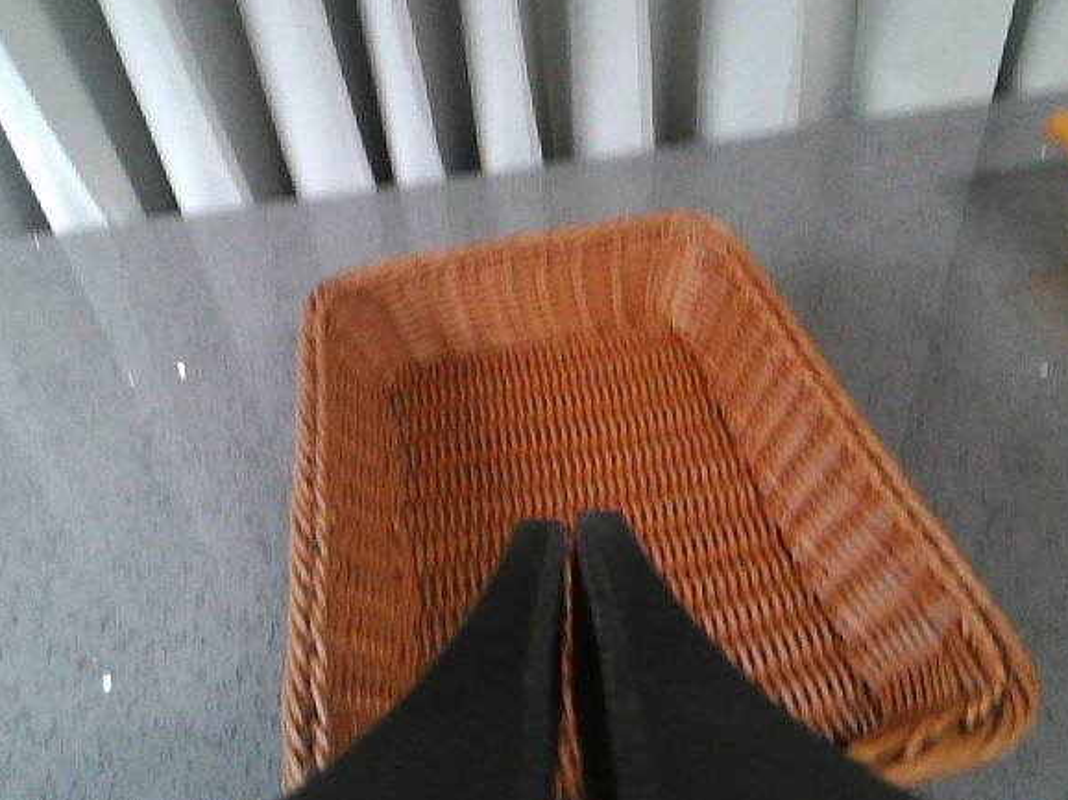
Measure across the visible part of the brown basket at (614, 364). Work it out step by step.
Real span ≈ 25.0 cm
Edges: (294, 501), (914, 495)
Span in pixels = √((914 - 294)² + (501 - 495)²) = 620 px
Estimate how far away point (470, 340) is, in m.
0.522
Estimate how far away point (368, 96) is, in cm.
67.7
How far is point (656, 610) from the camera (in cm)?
8.6
